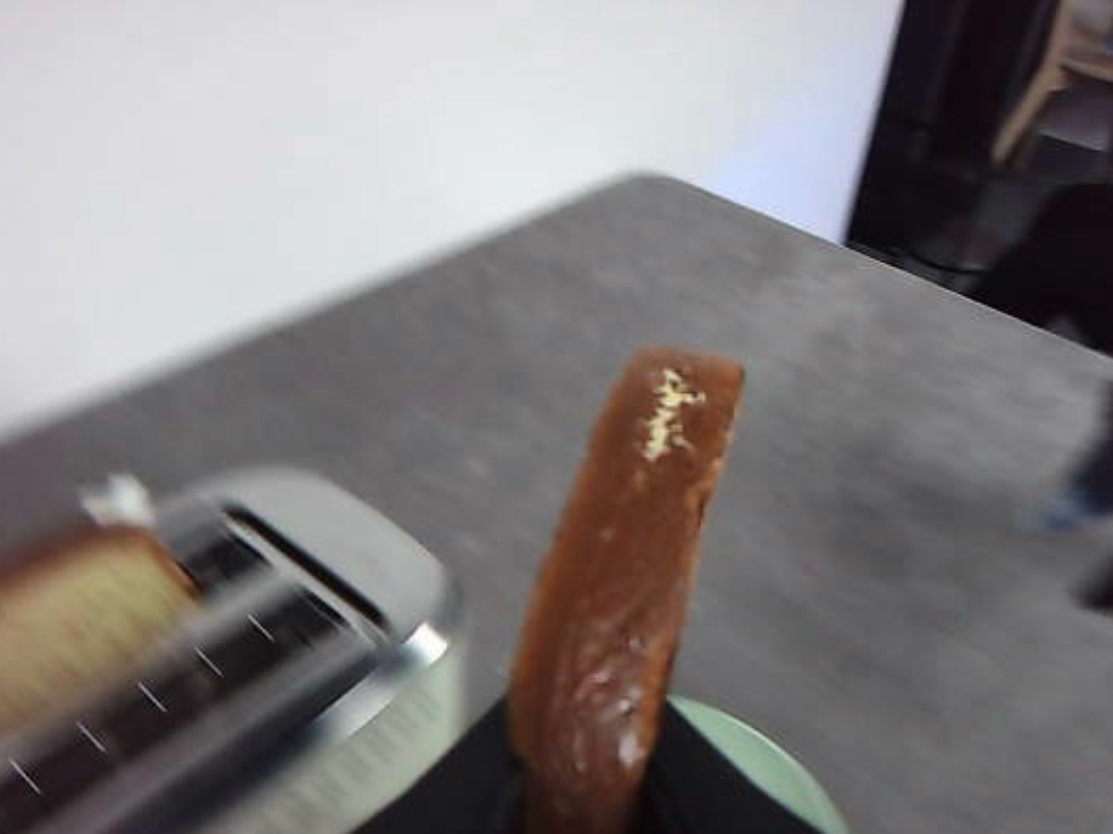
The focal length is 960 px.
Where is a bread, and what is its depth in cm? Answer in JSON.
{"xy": [629, 561], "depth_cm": 9.8}
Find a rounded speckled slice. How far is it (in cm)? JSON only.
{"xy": [37, 636], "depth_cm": 35.9}
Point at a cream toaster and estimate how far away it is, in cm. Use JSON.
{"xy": [301, 636], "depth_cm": 39.3}
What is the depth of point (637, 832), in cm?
10.4
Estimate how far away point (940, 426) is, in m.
0.832
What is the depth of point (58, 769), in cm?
34.4
